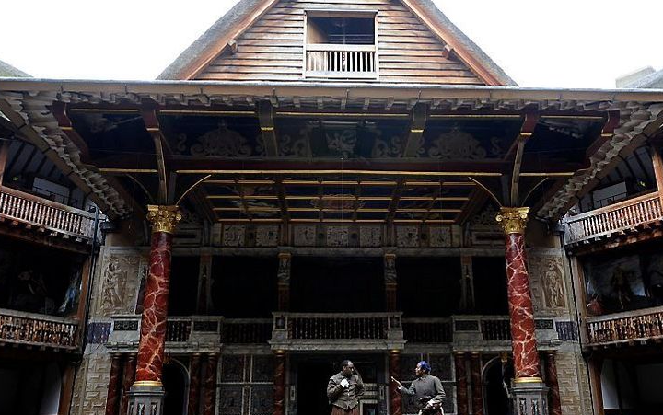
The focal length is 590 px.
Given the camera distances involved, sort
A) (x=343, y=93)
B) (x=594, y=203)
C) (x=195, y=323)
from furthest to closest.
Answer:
(x=594, y=203), (x=195, y=323), (x=343, y=93)

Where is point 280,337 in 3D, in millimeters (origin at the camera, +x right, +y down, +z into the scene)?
(-1663, 4246, 19515)

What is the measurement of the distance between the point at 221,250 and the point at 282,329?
3714mm

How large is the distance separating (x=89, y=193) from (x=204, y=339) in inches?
244

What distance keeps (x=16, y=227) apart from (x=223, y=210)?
6757 millimetres

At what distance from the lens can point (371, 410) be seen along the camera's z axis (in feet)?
65.8

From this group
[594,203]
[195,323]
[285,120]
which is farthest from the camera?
[594,203]

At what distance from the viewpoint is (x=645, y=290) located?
22.5m

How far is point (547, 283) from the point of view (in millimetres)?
21501

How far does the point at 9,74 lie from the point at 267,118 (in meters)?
19.0

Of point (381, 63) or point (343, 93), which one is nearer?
point (343, 93)

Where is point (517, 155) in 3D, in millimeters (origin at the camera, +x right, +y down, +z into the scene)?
(4244, -1182, 13261)

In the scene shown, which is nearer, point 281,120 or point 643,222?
point 281,120

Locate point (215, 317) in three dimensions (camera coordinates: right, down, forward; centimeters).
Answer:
(-386, 370, 2004)

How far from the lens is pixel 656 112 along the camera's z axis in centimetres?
1183

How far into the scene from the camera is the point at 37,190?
23194mm

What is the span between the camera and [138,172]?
14.2 meters

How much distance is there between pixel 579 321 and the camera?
21.4m

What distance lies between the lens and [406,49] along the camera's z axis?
1542cm

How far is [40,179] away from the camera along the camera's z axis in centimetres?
2339

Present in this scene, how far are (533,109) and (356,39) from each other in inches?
246

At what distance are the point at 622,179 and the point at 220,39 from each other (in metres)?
17.6
